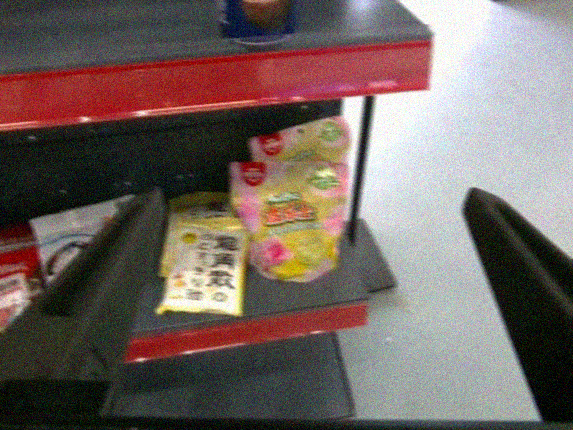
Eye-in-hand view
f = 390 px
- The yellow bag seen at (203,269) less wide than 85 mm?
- No.
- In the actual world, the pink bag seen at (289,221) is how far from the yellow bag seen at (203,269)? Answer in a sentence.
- Measured in 3D, the distance from the pink bag seen at (289,221) to the yellow bag seen at (203,269) is 172 mm.
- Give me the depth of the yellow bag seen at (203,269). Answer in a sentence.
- From the viewpoint of this photo, the yellow bag seen at (203,269) is 652 mm away.
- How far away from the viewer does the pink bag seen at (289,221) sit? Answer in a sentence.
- The estimated depth of the pink bag seen at (289,221) from the camera is 595 mm.
